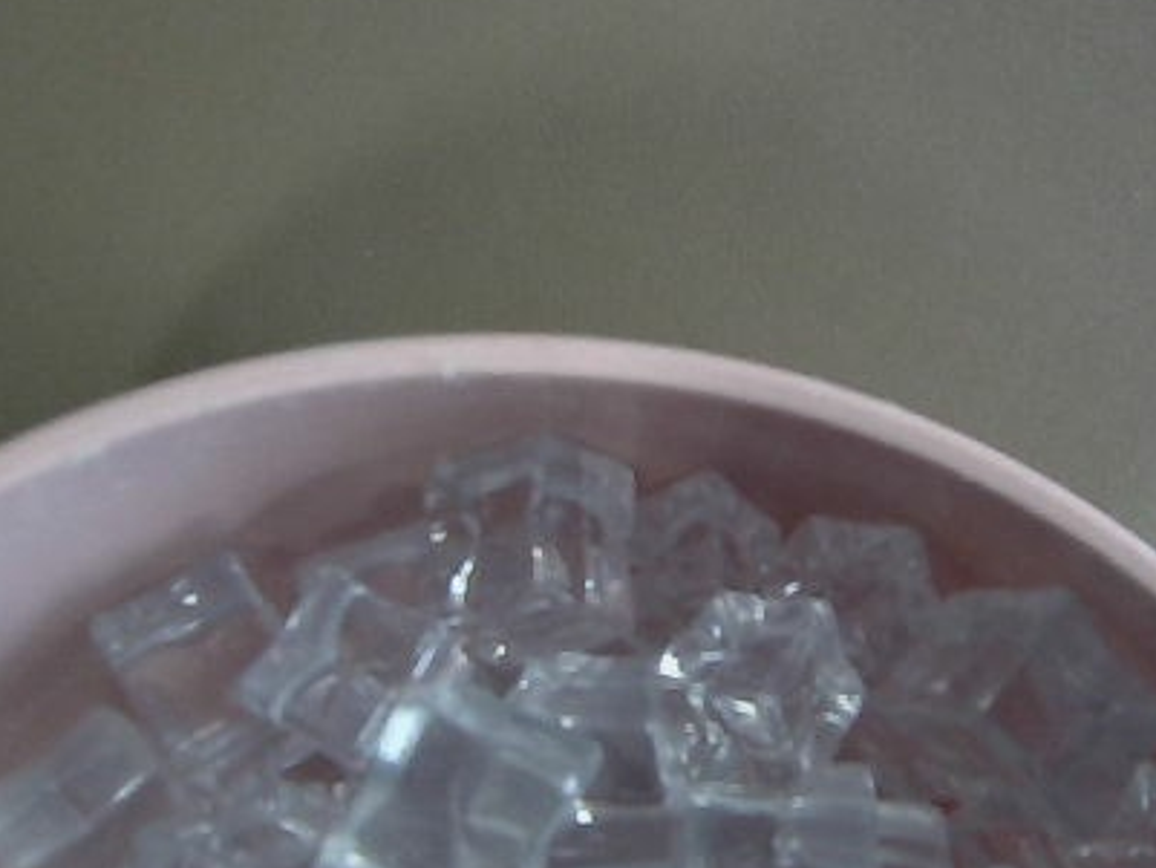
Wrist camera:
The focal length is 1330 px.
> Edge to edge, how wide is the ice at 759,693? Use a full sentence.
The estimated width of the ice at 759,693 is 25 mm.
